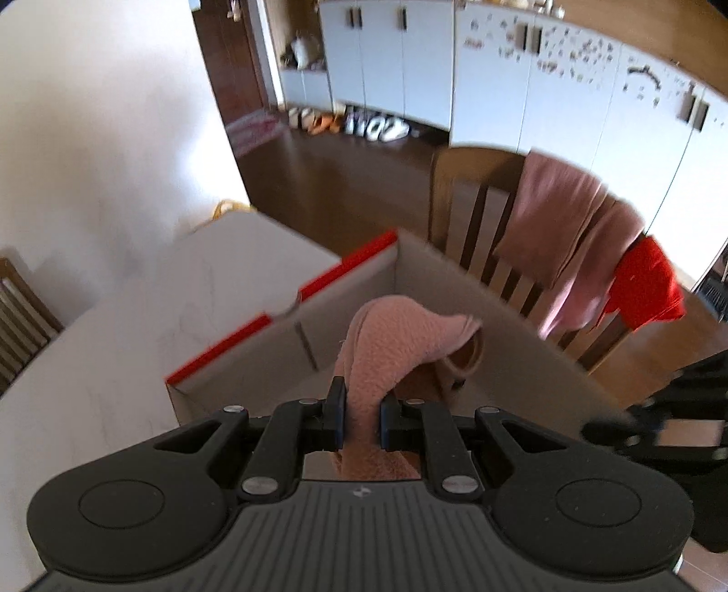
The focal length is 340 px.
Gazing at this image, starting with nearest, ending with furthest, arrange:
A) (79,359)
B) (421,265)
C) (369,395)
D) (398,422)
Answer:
(398,422) → (369,395) → (421,265) → (79,359)

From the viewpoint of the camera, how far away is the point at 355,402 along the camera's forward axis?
11.6cm

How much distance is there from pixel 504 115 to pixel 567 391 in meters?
1.730

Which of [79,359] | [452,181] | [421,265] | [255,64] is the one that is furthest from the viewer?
[255,64]

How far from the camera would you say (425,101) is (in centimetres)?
171.0

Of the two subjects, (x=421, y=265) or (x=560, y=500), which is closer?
(x=560, y=500)

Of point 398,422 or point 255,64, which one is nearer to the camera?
point 398,422

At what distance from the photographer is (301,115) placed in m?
2.261

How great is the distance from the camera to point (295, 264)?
390mm

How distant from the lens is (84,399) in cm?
29.4

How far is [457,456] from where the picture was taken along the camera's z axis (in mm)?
70

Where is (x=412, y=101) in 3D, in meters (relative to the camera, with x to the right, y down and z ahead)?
(0.302, -1.224, 1.775)

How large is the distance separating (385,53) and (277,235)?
1842mm

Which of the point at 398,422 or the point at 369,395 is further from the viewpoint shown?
the point at 369,395

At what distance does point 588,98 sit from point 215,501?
1.718 m

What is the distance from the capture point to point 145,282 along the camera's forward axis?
0.394 metres

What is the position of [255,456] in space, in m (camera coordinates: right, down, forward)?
(-0.024, 0.034, 0.069)

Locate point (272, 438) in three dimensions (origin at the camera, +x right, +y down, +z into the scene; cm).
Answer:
(-2.2, 3.3, 7.8)

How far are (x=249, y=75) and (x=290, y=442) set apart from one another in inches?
122.71

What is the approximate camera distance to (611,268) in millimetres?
396

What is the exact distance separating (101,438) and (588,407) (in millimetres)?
433

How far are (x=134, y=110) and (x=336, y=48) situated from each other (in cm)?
161.1

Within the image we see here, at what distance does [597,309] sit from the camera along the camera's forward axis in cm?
46.2
